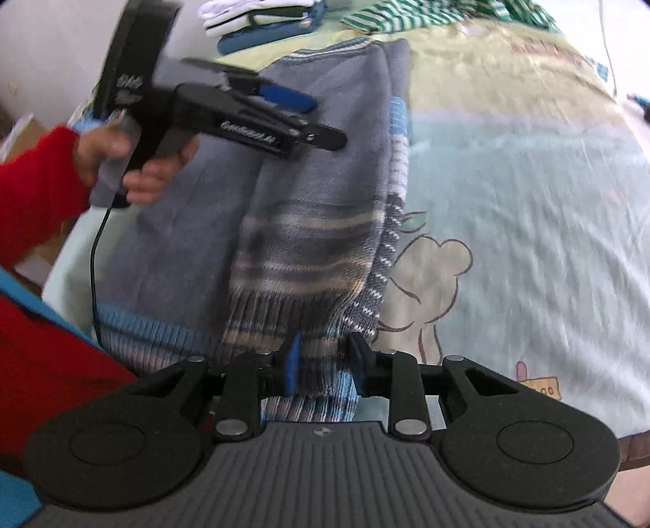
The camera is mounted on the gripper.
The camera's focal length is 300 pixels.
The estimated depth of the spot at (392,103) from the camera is 0.250 metres.
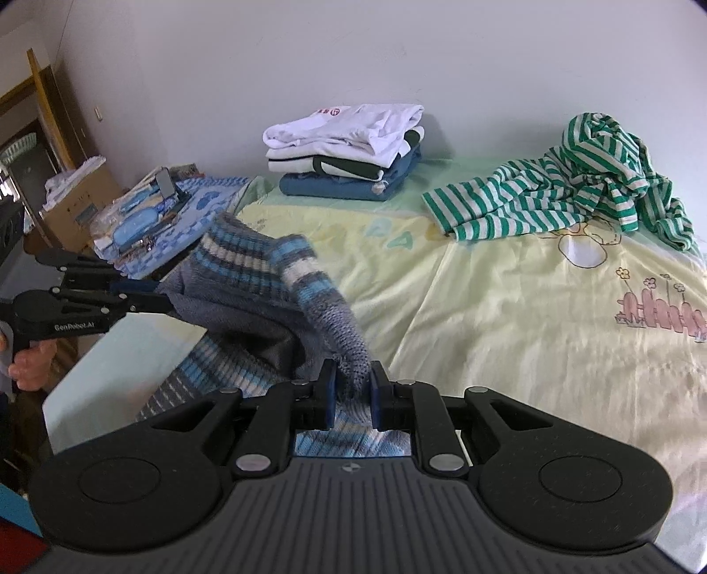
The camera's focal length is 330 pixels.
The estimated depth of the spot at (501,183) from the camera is 0.407 metres.
